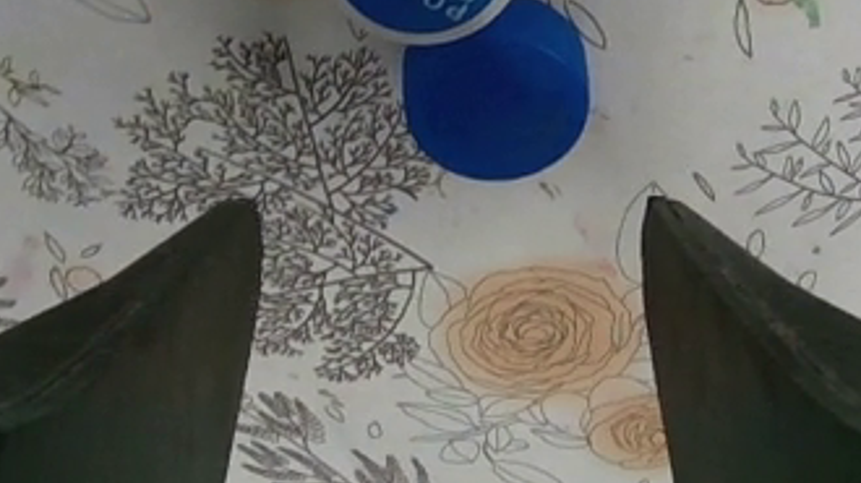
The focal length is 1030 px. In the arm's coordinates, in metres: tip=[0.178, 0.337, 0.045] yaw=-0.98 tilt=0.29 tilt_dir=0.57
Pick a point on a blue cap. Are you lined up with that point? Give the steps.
Blue cap: pixel (497, 97)
Where the gripper would land: (451, 147)
Gap right in the picture ≈ 0.008 m
Gap up in the picture ≈ 0.009 m
Picture right, in the arm's axes = (cos(yaw), sin(yaw)) = (cos(-0.98), sin(-0.98)) = (0.557, -0.830)
Picture up, in the arm's axes = (-sin(yaw), cos(yaw)) = (0.830, 0.557)
Move = gap right × picture right + gap up × picture up = 0.008 × (0.557, -0.830) + 0.009 × (0.830, 0.557) = (0.012, -0.002) m
Goal = tip + move = (0.178, 0.337) + (0.012, -0.002) = (0.190, 0.335) m
Distance to move = √(0.012² + (-0.002)²) = 0.012 m
Lined up (within 0.02 m)? 0.012 < 0.02, so yes
